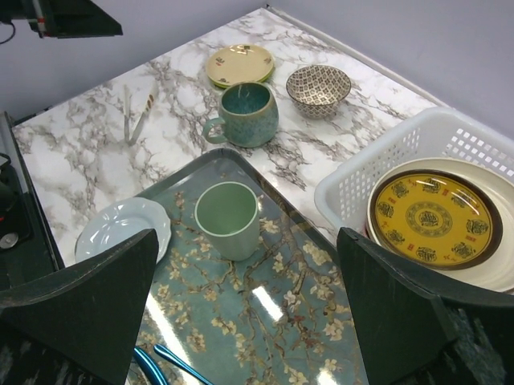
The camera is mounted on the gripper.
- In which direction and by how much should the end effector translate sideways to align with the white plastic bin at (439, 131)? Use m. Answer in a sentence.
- Measured sideways from the fingers, the position of the white plastic bin at (439, 131) is 0.275 meters to the right.
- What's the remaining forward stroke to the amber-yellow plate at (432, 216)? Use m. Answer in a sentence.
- The forward offset of the amber-yellow plate at (432, 216) from the gripper's fingertips along the gripper's axis is 0.159 meters.
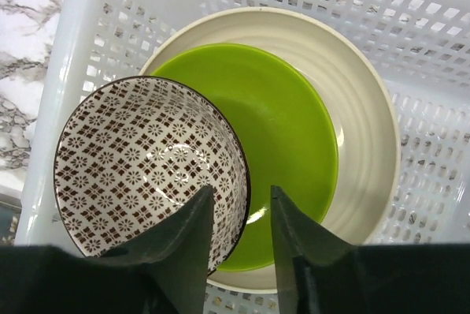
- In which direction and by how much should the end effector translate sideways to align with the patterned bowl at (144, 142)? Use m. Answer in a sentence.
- Measured sideways from the fingers, the position of the patterned bowl at (144, 142) is 0.068 meters to the left.
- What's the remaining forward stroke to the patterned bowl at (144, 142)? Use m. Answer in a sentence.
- The forward offset of the patterned bowl at (144, 142) from the gripper's fingertips along the gripper's axis is 0.060 meters.
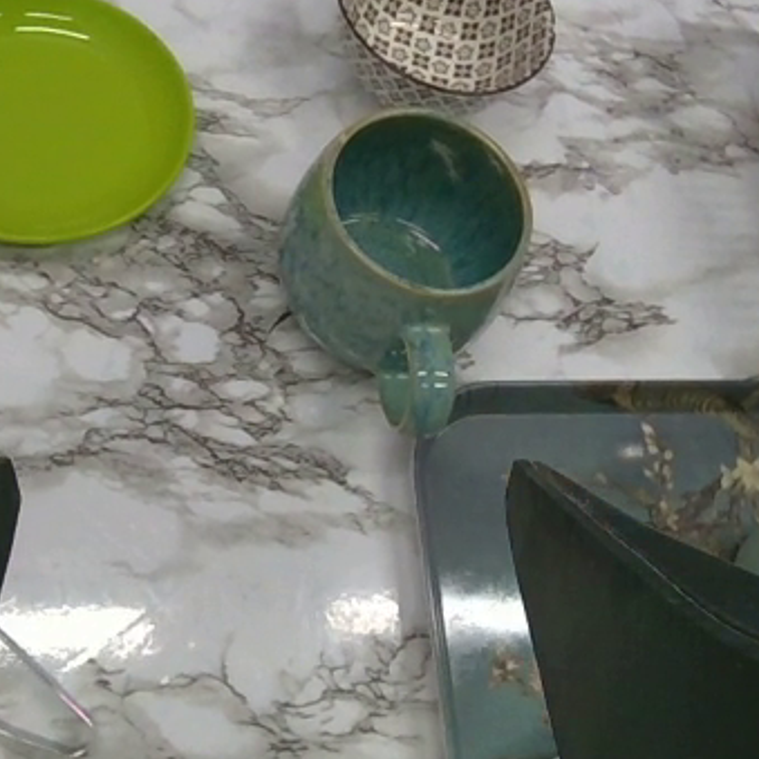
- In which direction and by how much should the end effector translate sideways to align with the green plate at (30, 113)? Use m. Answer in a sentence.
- Measured sideways from the fingers, the position of the green plate at (30, 113) is 0.125 meters to the left.
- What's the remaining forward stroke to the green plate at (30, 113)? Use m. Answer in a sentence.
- The forward offset of the green plate at (30, 113) from the gripper's fingertips along the gripper's axis is 0.294 meters.
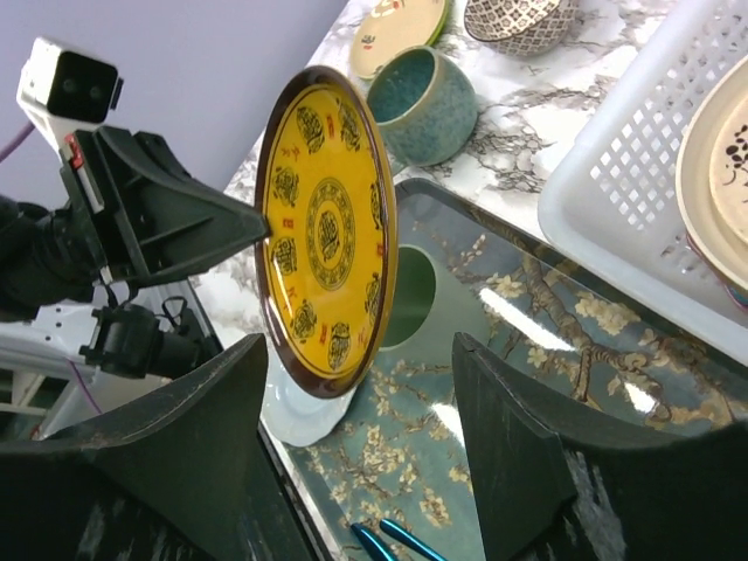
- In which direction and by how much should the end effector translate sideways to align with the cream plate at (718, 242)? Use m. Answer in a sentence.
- Measured sideways from the fingers, the position of the cream plate at (718, 242) is 0.197 meters to the right.
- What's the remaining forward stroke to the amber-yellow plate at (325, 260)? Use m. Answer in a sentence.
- The forward offset of the amber-yellow plate at (325, 260) from the gripper's fingertips along the gripper's axis is 0.079 meters.
